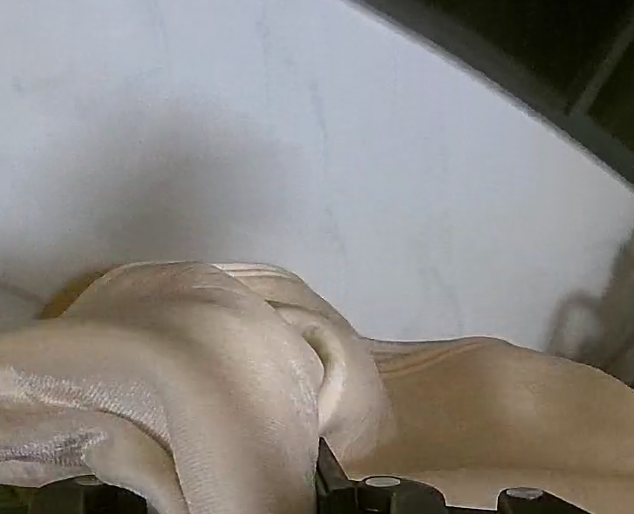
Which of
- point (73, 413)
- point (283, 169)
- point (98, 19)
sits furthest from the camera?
point (283, 169)

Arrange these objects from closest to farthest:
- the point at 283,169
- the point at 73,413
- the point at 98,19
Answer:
the point at 73,413 < the point at 98,19 < the point at 283,169

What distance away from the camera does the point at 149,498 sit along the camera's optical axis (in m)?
0.105

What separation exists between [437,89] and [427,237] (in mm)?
351

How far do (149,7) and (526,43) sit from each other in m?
0.748

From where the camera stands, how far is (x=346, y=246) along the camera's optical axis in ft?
4.842

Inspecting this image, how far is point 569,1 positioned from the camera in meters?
1.215

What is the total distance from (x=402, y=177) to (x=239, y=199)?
35.0 cm

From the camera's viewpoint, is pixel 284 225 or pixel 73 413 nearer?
pixel 73 413

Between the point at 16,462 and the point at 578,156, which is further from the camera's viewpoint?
the point at 578,156

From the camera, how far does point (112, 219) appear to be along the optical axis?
1326 mm

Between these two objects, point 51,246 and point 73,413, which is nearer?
point 73,413

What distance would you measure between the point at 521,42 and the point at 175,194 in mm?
783

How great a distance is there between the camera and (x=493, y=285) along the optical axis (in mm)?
1594

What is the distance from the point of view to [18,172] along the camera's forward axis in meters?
1.227

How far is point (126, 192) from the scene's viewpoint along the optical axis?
1.301 meters

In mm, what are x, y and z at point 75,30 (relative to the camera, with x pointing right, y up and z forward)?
(-432, 425, 1105)

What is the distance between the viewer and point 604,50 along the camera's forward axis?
127.5cm

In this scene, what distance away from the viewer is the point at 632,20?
1.237 m

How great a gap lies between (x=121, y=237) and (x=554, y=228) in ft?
3.303

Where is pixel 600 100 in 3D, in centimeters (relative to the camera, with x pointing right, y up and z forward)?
(63.3, 35.1, 133.7)

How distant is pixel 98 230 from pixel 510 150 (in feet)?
2.977

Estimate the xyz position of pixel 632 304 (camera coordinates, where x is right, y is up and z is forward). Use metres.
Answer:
(0.883, -0.116, 1.680)
